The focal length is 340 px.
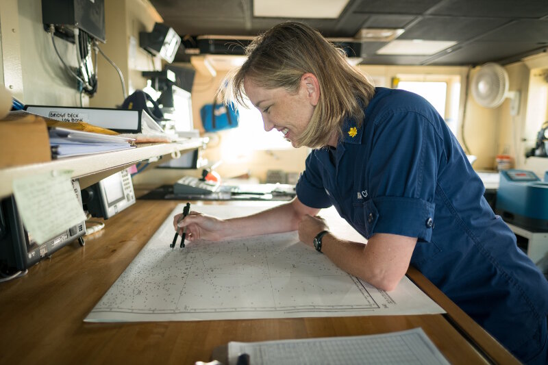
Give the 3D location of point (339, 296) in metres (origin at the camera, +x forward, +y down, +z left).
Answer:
(0.77, 0.26, -0.15)

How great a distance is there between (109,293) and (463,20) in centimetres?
303

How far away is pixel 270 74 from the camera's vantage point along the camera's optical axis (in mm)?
940

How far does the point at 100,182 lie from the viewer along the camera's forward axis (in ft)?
4.06

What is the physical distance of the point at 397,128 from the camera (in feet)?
2.62

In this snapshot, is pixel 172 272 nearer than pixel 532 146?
Yes

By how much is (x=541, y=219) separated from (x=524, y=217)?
0.11m

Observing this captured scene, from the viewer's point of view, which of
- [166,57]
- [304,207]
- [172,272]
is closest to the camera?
[172,272]

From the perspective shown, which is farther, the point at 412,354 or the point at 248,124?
the point at 248,124

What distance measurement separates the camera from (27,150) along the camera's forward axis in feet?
1.41

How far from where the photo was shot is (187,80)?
298 cm

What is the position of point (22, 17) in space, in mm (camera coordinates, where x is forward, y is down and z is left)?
(1170, -573, 872)

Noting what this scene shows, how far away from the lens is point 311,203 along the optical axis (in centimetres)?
129

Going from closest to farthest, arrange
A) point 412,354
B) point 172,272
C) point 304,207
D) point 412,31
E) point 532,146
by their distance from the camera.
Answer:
1. point 412,354
2. point 172,272
3. point 304,207
4. point 412,31
5. point 532,146

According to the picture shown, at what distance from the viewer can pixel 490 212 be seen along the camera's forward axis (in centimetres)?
95

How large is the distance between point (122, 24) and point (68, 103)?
0.73 m

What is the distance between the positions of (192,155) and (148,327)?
2.21 meters

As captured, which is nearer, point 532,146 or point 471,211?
point 471,211

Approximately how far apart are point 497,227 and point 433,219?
0.29 metres

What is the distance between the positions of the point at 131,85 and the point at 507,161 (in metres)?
4.14

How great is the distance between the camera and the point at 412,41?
3.20 meters

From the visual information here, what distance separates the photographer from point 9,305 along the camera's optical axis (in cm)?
71

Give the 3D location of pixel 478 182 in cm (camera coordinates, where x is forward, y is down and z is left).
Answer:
(91, 0, -55)
